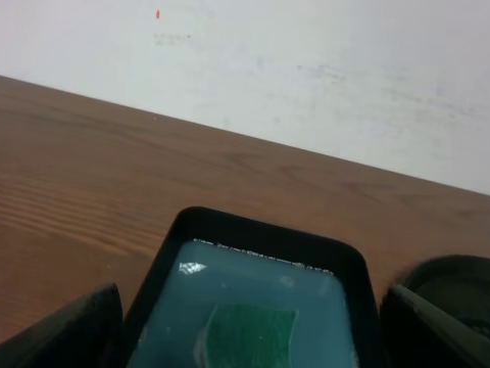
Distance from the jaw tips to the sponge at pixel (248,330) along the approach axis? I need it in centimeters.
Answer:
11.7
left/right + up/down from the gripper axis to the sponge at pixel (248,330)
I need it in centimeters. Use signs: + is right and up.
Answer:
[-0.3, -15.0]
